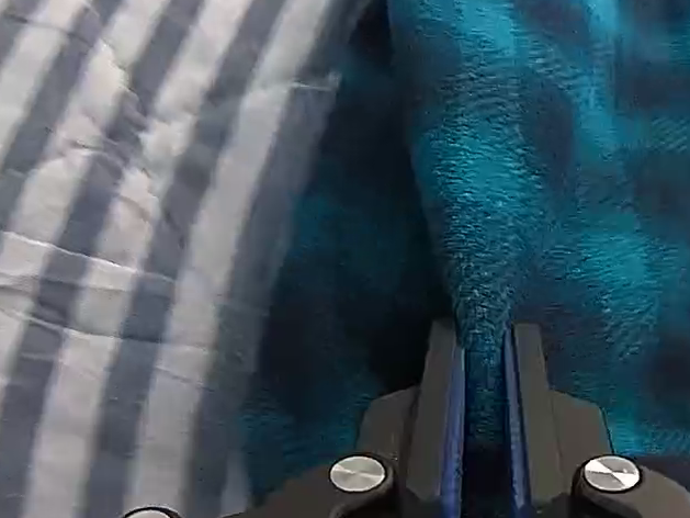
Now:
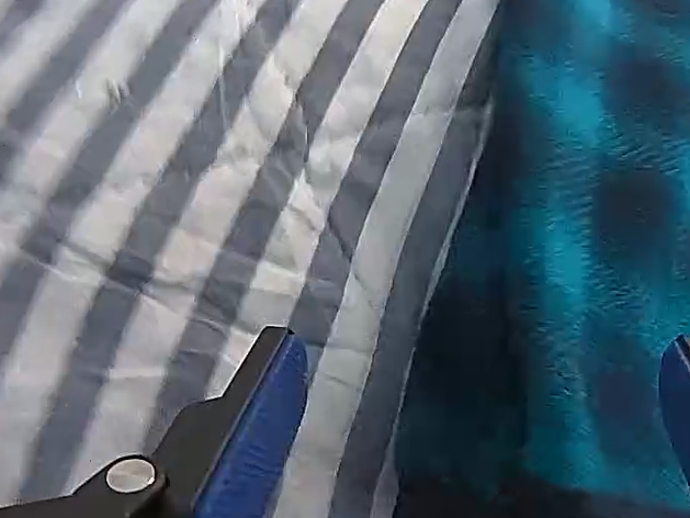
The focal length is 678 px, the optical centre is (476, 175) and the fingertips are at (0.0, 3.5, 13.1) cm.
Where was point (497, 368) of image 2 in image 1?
[346, 354]
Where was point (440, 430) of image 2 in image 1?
[291, 424]
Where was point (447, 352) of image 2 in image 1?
[291, 341]
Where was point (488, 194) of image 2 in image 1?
[338, 167]
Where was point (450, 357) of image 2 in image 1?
[294, 346]
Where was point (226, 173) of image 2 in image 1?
[57, 169]
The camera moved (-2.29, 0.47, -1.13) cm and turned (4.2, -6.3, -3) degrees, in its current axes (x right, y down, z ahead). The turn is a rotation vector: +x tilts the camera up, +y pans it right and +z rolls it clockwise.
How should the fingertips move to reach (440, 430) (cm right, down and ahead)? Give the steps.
Match in image 1: (291, 424)
Lens distortion: too large to triangulate
Depth by eye ≈ 14.3 cm
Right of the camera ≈ -0.8 cm
Down from the camera ≈ 5.7 cm
From the fingertips = (right, down, depth) - fingertips = (-0.8, 5.7, 14.3) - (0.0, 3.5, 13.1) = (-0.8, 2.2, 1.2) cm
Between the fingers? no
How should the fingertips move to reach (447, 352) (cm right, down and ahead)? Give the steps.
Match in image 1: (291, 341)
Lens distortion: too large to triangulate
Depth by eye ≈ 15.4 cm
Right of the camera = (x - centre x) × depth / focal length = (447 - 476) × 15.4 / 678 = -0.7 cm
Down from the camera = (y - centre y) × depth / focal length = (352 - 175) × 15.4 / 678 = 4.0 cm
From the fingertips = (right, down, depth) - fingertips = (-0.7, 4.0, 15.4) - (0.0, 3.5, 13.1) = (-0.7, 0.5, 2.3) cm
Between the fingers? no
